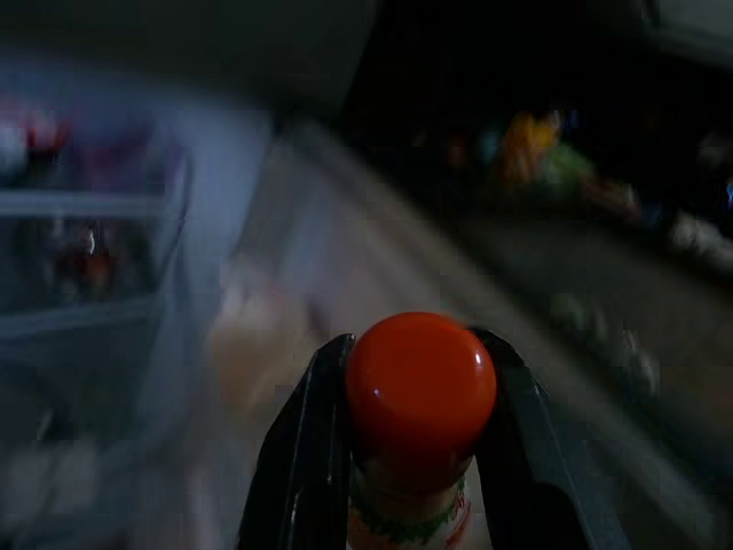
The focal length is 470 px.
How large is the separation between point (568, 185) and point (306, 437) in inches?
45.99

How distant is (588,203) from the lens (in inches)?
41.14

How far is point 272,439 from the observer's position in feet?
0.241

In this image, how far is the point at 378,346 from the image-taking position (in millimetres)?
80

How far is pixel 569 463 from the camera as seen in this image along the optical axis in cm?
6.8

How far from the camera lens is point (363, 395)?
0.075m

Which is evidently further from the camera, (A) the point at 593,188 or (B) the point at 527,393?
(A) the point at 593,188

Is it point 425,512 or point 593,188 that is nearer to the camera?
point 425,512

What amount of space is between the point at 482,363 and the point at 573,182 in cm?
116.3

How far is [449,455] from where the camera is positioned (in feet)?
0.238

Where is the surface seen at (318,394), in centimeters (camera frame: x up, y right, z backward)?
(-2.1, -0.8, -7.9)

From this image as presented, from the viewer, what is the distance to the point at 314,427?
2.90 inches

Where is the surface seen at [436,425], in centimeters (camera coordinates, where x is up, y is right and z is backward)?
(-2.4, 1.1, -7.1)

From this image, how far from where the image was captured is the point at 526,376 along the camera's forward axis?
0.080m

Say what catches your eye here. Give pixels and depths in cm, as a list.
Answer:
- orange cap [420,391]: 7.4 cm
